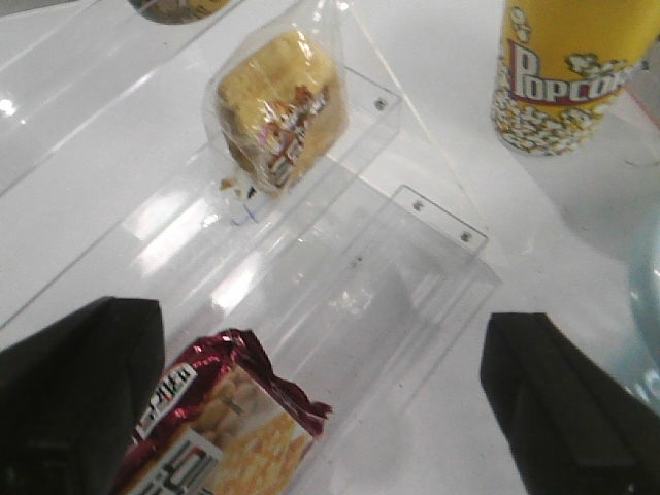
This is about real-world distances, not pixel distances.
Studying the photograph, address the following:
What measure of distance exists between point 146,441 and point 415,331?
0.667ft

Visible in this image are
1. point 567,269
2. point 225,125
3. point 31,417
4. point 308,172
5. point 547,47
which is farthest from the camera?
point 567,269

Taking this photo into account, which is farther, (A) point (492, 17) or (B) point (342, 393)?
(A) point (492, 17)

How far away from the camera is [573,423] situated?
74 millimetres

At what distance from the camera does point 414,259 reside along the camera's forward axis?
40.5 centimetres

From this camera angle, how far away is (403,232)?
16.42 inches

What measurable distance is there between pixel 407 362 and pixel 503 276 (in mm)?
100

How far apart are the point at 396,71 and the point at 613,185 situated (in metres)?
0.224

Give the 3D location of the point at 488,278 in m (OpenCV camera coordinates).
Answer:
(0.121, 0.042, 0.390)

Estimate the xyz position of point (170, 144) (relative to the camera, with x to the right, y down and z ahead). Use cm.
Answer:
(-15.5, -7.7, 49.2)

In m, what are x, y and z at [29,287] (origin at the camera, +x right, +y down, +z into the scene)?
(-0.255, 0.053, 0.431)

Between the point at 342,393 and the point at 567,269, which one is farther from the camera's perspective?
the point at 567,269

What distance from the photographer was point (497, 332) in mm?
101

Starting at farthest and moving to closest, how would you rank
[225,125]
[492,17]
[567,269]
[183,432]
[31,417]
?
[492,17] > [567,269] > [225,125] > [183,432] > [31,417]

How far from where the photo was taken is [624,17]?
0.974 feet

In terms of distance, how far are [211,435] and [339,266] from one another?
0.183 metres

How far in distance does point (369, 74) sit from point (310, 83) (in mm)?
257

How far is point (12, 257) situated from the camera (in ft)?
1.468

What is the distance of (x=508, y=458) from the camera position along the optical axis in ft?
1.078

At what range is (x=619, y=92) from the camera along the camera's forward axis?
37.6 centimetres

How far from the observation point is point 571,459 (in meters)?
0.069

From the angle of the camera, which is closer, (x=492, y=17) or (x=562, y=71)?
(x=562, y=71)

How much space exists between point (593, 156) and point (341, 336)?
262 mm
